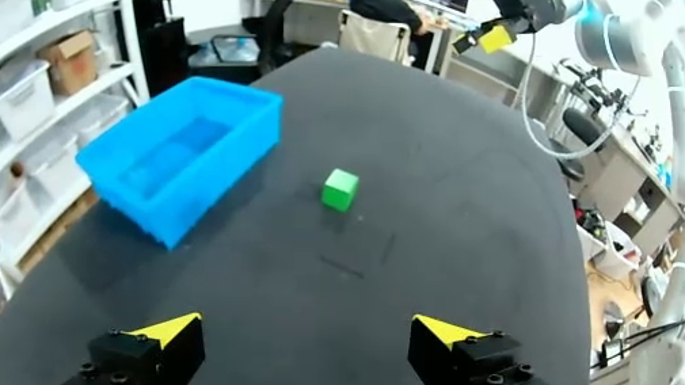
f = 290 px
Planning a pinch grasp on the green cube at 341,186: how wide is it?
A. 7 centimeters
B. 3 centimeters
B.

How far off is the green cube at 341,186 from whoever took this picture?
A. 61 centimeters
B. 121 centimeters
C. 242 centimeters
D. 31 centimeters
D.

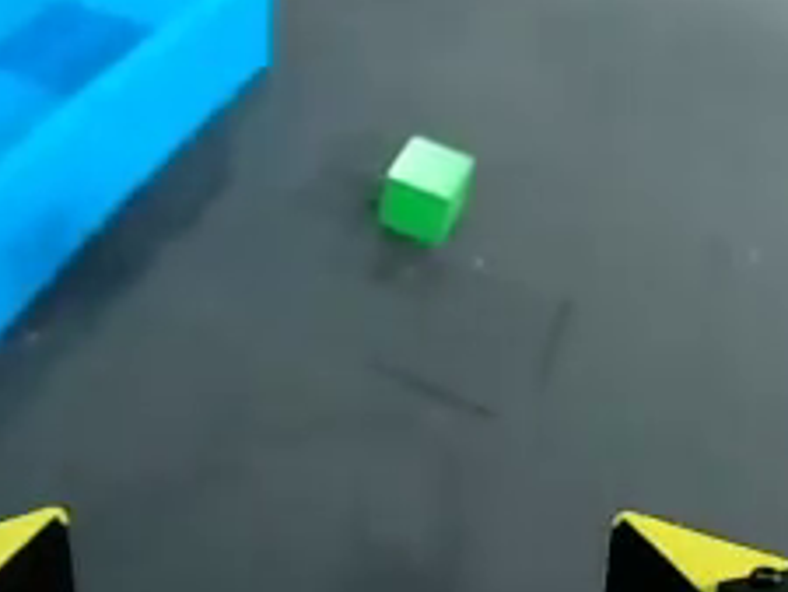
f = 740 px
How far off is the green cube at 429,180 from whoever took this picture?
A. 31 centimeters
B. 63 centimeters
A.

